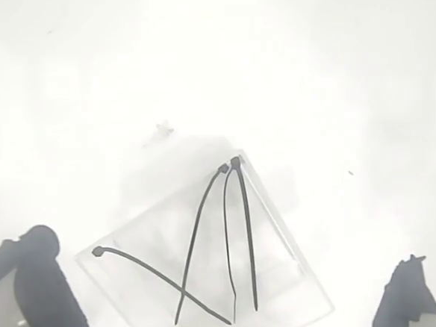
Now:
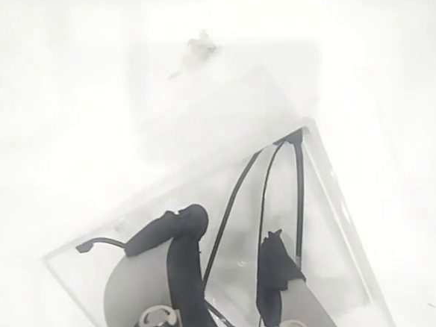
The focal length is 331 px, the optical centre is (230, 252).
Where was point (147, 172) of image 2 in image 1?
[124, 208]
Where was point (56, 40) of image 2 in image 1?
[63, 121]
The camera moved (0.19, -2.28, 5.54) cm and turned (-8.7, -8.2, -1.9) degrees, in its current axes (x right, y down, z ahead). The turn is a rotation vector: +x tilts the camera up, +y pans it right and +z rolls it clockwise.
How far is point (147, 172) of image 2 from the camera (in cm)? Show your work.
Same point in image 1: (124, 208)
Lens distortion: small
With the camera's turn undone = (124, 208) rotated by (8.7, 8.2, 1.9) degrees = (174, 155)
Disparity in x = 174 - 147 = 27 px
Pixels from centre = 174 - 230 = -56 px
Depth = (focal length × move right - pixels from centre × move ahead) / disparity = (331 × 0.19 - (-56) × 5.54) / 27 = (62.89 - (-310.24)) / 27 = 373.13 / 27 = 13.8 cm
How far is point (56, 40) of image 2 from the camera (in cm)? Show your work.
Same point in image 1: (63, 121)
Lens distortion: small
With the camera's turn undone = (63, 121) rotated by (8.7, 8.2, 1.9) degrees = (114, 64)
Disparity in x = 114 - 56 = 58 px
Pixels from centre = 114 - 230 = -116 px
Depth = (focal length × move right - pixels from centre × move ahead) / disparity = (331 × 0.19 - (-116) × 5.54) / 58 = (62.89 - (-642.64)) / 58 = 705.53 / 58 = 12.2 cm
